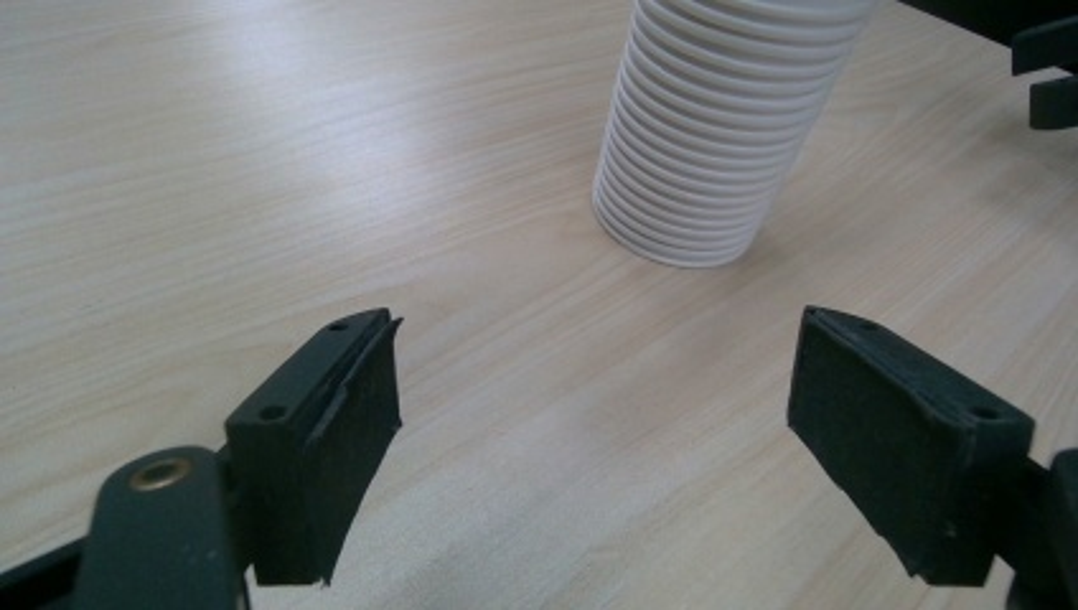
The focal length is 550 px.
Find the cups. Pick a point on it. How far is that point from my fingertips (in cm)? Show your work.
Where the fingertips would meet: pixel (586, 342), depth ≈ 11.4 cm
Cups: pixel (710, 141), depth ≈ 18.1 cm
Forward = object depth - fingertip depth = 18.1 - 11.4 = 6.7 cm
Right of the fingertips ≈ 4.7 cm
Down from the fingertips ≈ -6.1 cm
Distance = sqrt(forward^2 + right^2 + down^2) = sqrt(6.7^2 + 4.7^2 + (-6.1)^2) = 10.2 cm
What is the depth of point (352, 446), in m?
0.08
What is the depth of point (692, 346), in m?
0.20
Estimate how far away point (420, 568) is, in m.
0.14
